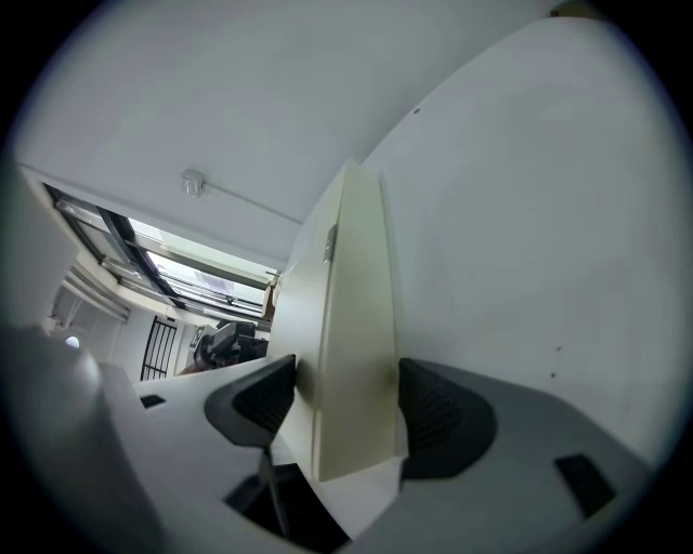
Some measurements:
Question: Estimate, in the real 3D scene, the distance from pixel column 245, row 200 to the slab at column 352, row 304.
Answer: Close to 64.0 centimetres.

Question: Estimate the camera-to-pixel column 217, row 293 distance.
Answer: Somewhere near 196.1 centimetres.

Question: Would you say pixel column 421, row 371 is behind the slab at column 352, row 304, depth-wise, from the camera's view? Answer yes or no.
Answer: No

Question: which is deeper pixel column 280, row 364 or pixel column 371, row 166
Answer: Pixel column 371, row 166, I'd say.

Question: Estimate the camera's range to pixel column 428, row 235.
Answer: It's roughly 11.8 centimetres from the lens.

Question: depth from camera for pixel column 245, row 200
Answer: The camera is 51.9 centimetres from pixel column 245, row 200.

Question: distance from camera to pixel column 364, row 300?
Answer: Its depth is about 10.9 centimetres.

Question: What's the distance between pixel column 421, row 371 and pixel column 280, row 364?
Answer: About 7.6 centimetres apart.

